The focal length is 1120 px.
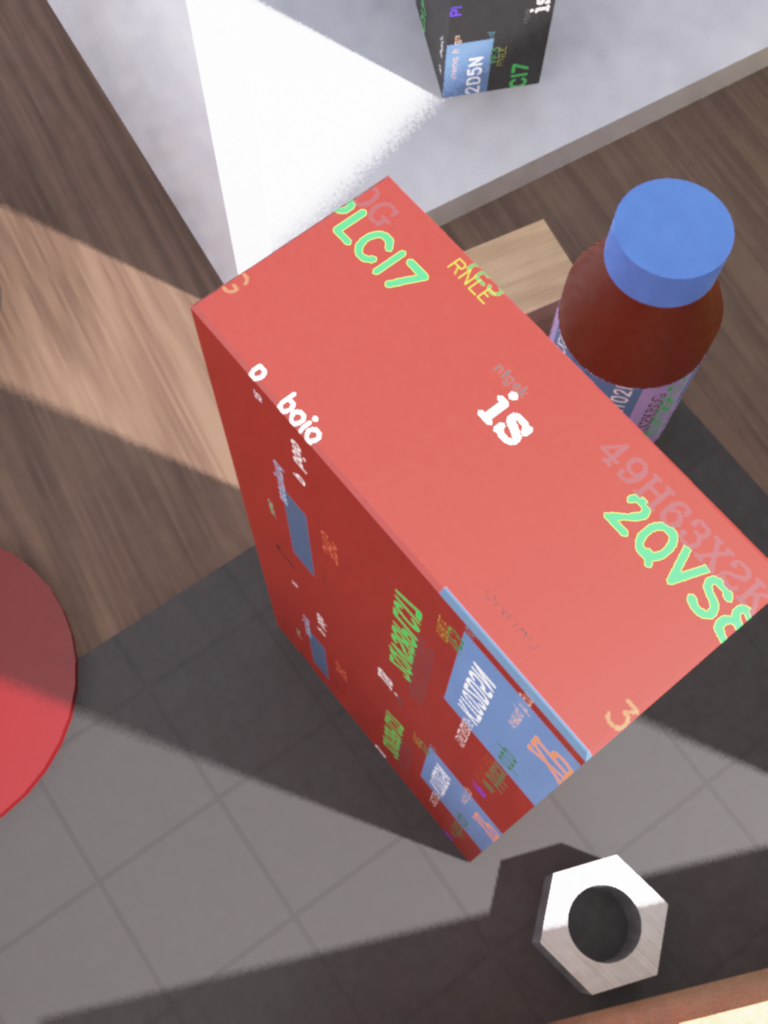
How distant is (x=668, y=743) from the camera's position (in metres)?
0.340

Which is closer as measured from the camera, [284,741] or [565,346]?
[565,346]

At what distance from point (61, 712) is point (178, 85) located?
18.5 cm

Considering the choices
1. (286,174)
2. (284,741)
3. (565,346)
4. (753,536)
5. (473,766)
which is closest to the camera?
(473,766)

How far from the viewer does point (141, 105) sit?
1.226ft

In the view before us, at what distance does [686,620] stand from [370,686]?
0.124 meters

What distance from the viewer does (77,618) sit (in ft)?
1.157

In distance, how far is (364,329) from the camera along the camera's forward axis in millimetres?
176

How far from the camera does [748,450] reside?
0.377 metres

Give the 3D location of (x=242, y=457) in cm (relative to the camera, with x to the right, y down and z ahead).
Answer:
(-2.8, -1.1, 22.2)

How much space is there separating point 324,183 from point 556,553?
27.1cm

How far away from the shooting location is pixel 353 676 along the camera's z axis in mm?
284

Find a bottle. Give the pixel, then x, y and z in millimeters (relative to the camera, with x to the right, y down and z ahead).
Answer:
[648,299], at (67, -54, 284)

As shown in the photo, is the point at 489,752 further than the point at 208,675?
No

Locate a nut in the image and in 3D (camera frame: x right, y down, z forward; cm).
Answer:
(636, 910), at (7.0, 11.0, 30.8)

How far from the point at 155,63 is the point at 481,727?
0.226 m

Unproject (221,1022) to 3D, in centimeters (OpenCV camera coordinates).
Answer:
(-4.5, 14.2, 31.0)

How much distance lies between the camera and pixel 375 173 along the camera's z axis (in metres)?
0.401

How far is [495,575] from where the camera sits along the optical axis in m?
0.162
